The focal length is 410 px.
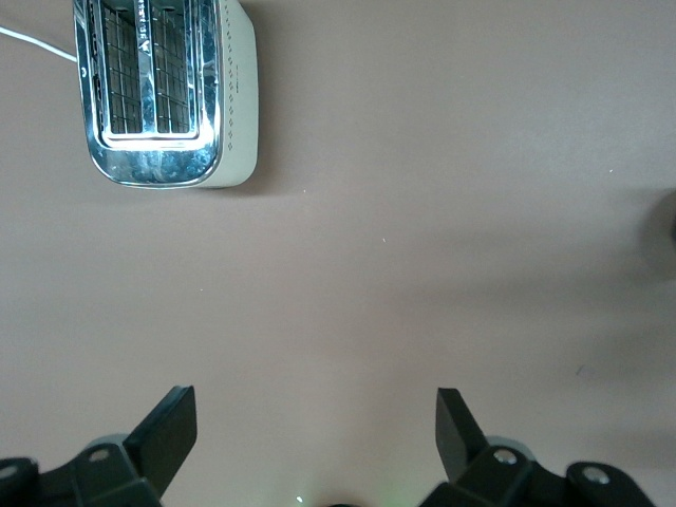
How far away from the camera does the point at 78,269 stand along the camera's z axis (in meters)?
0.654

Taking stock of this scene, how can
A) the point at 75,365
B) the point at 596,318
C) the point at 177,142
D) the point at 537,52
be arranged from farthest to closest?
the point at 75,365 → the point at 596,318 → the point at 537,52 → the point at 177,142

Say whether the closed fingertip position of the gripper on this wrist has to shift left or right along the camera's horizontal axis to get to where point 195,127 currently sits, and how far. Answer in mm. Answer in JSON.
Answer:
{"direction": "left", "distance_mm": 144}

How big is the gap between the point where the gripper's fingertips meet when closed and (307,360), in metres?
0.508

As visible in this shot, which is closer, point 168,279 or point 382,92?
point 382,92

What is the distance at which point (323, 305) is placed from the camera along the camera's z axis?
64.3 centimetres

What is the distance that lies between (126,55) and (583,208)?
636mm

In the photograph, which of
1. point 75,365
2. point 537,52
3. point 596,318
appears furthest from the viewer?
point 75,365

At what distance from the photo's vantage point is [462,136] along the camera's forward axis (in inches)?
23.23

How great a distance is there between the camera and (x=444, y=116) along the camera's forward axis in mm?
587

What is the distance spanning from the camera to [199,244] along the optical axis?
63.7 centimetres

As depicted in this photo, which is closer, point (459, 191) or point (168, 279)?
point (459, 191)

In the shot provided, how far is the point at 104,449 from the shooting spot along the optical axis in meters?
0.106

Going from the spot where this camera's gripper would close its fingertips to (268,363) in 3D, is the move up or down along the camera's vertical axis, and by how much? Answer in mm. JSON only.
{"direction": "down", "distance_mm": 110}

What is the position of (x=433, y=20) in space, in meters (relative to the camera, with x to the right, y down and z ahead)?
(0.129, -0.331, 0.567)

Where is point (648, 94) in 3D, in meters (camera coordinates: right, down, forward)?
(0.429, -0.229, 0.568)

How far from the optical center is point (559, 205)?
1.966ft

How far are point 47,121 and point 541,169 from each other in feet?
2.438

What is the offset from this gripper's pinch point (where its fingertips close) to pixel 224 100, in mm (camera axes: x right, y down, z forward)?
(-115, -231, 273)

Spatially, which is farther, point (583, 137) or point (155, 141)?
point (583, 137)

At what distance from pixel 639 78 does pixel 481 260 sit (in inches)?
12.98

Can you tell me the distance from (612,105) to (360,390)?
563mm

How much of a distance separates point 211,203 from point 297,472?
47.2 centimetres

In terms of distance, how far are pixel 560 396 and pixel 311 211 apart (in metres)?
0.492

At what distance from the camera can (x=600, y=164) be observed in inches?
23.10

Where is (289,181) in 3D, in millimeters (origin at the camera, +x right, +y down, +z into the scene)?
(-77, -115, 613)

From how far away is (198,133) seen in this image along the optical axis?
1.421 ft
